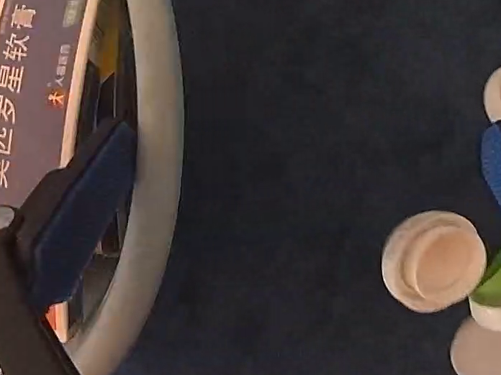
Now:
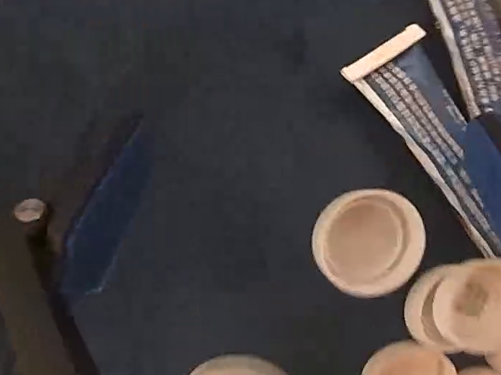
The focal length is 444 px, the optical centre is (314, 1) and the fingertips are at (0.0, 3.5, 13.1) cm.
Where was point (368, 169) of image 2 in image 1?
out of view
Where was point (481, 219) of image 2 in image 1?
out of view
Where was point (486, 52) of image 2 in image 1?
out of view
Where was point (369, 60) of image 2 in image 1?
out of view
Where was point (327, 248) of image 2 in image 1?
[497, 97]
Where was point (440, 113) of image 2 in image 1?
out of view
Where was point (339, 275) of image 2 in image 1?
out of view
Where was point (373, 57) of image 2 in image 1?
out of view
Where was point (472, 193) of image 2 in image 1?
out of view
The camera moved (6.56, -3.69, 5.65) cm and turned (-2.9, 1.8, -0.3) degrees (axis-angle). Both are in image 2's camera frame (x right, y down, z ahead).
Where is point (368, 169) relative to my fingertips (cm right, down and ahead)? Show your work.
Match in image 1: out of view, so can't triangulate
Estimated depth ≈ 12.8 cm
Right of the camera ≈ 1.7 cm
Down from the camera ≈ 5.1 cm
Offset = (right, down, depth) − fingertips = (1.7, 5.1, 12.8) − (0.0, 3.5, 13.1) = (1.7, 1.6, -0.3) cm
If I closed now, would that point be between the fingertips? maybe
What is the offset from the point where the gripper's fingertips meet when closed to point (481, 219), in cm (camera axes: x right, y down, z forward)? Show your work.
Match in image 1: out of view, so can't triangulate
Estimated depth ≈ 11.7 cm
Right of the camera ≈ 5.1 cm
Down from the camera ≈ 6.7 cm
Offset = (right, down, depth) − fingertips = (5.1, 6.7, 11.7) − (0.0, 3.5, 13.1) = (5.1, 3.2, -1.4) cm
If I closed now, would that point be between the fingertips? no
